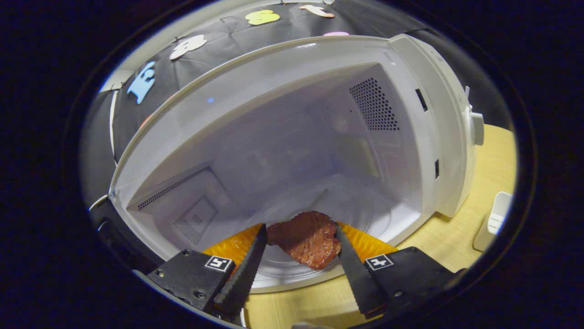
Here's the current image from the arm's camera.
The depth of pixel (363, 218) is 164 millimeters.
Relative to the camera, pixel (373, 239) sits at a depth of 87 millimeters.
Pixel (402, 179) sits 128 millimeters from the camera.
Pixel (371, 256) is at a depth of 67 millimeters.
